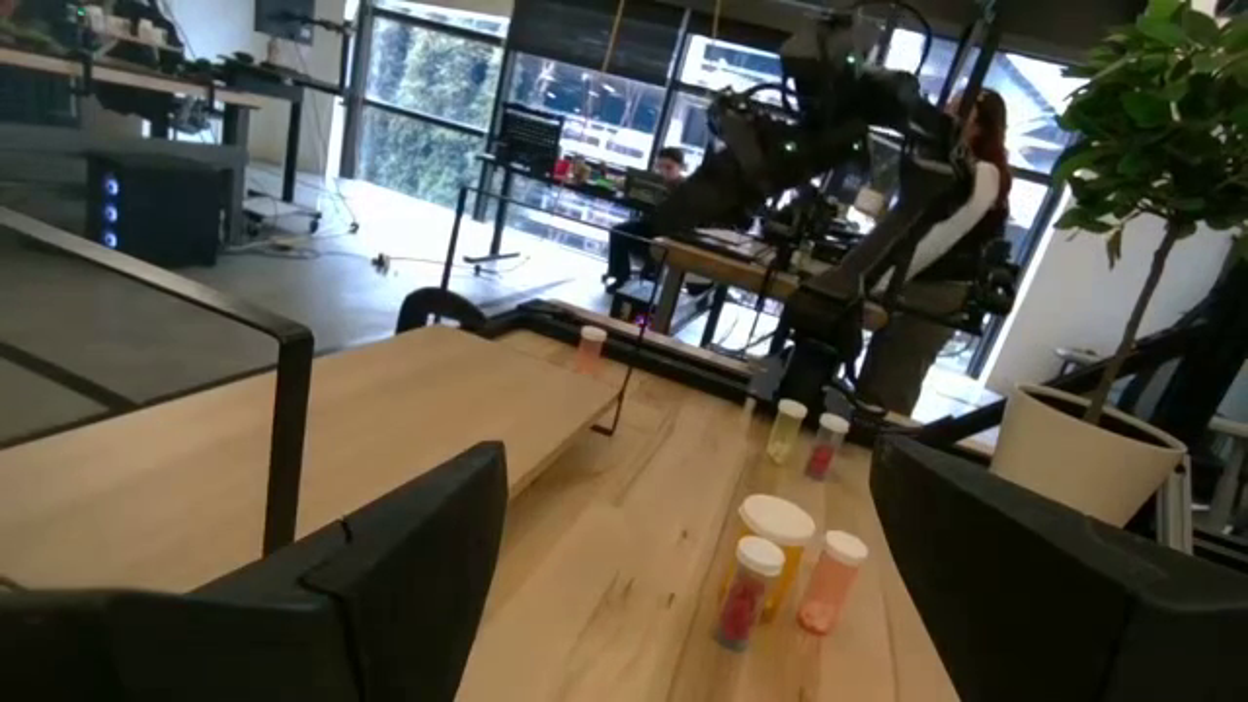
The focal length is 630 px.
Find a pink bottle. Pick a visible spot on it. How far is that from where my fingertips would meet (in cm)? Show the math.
Where the fingertips would meet: at (688, 468), depth: about 11.0 cm
Pink bottle: at (843, 556), depth: about 38.1 cm
Forward = object depth - fingertip depth = 38.1 - 11.0 = 27.1 cm
Right of the fingertips: about 11.9 cm
Down from the fingertips: about 10.1 cm
Distance = sqrt(forward^2 + right^2 + down^2) = sqrt(27.1^2 + 11.9^2 + 10.1^2) = 31.3 cm
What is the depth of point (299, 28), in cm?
352.7
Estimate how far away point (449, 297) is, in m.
0.716
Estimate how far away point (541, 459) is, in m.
0.421
